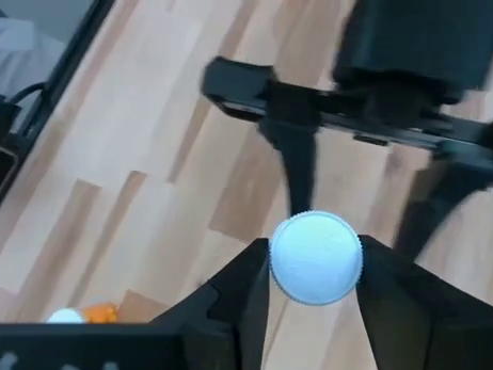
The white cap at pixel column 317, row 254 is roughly 2.4 cm across.
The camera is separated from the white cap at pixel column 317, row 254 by 8.9 cm.
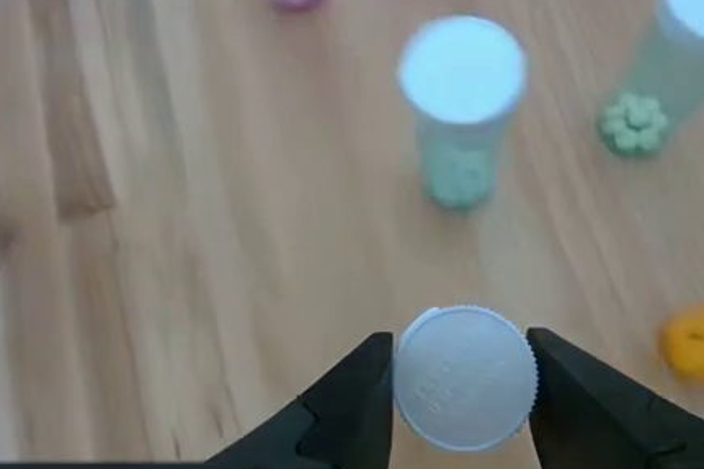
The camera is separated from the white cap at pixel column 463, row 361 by 9.5 cm.
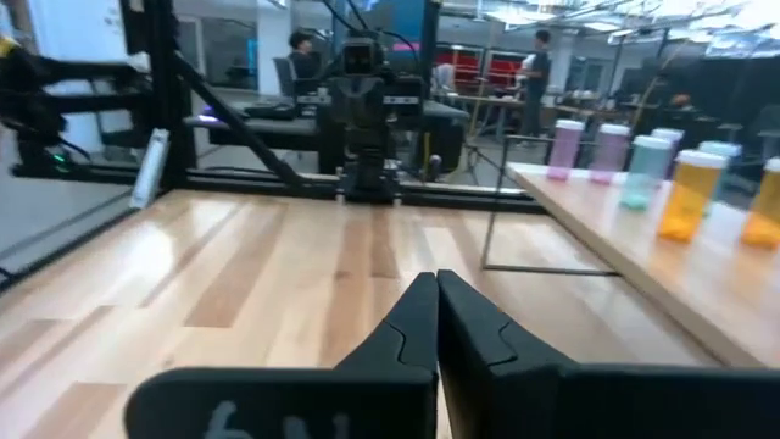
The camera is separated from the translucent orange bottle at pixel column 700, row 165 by 26.0 cm.
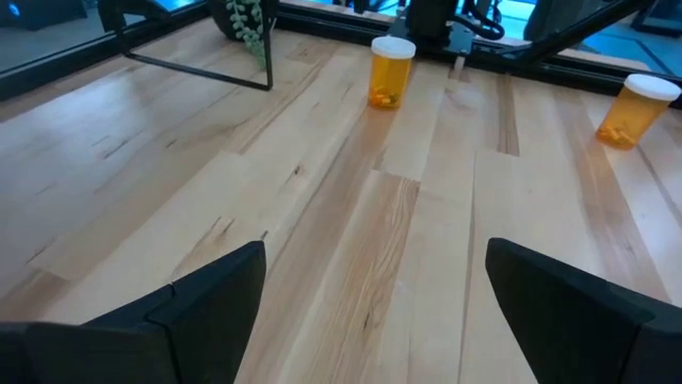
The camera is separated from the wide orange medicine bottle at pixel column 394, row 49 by 34.7 cm.
